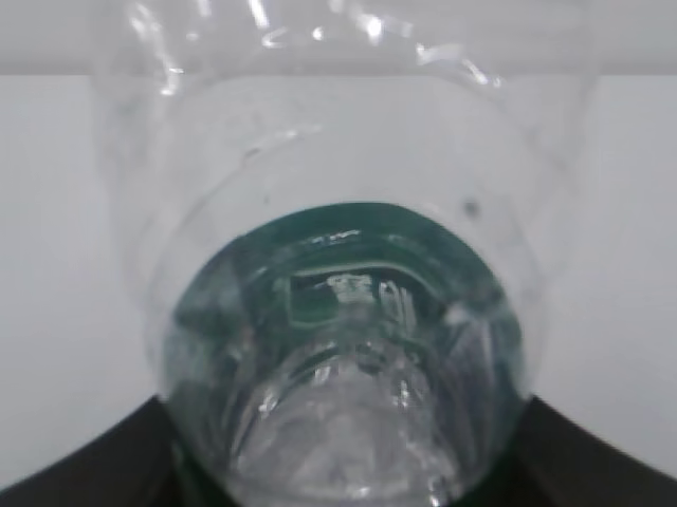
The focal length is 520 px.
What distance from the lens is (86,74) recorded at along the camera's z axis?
14.47 inches

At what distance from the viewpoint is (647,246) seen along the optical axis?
0.694 feet

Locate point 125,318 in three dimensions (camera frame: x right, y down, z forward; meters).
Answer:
(-0.078, 0.031, 0.189)

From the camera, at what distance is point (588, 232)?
21.9 cm

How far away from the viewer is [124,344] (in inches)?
7.08

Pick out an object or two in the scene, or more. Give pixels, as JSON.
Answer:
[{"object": "bottle", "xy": [344, 350]}]

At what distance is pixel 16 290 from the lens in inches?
7.91

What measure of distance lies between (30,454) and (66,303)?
6.1cm

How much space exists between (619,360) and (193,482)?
0.14 metres

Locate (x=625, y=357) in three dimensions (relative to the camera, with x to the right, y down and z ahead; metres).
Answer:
(0.092, 0.040, 0.169)

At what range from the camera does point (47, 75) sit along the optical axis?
1.207 feet

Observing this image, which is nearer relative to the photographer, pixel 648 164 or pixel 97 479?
pixel 97 479

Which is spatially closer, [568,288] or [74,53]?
[568,288]

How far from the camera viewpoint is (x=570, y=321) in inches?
7.15

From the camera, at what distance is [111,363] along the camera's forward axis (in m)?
0.17

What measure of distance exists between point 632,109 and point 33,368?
1.074ft

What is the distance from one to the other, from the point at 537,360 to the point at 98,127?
26.9 centimetres

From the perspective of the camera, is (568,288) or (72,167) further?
(72,167)
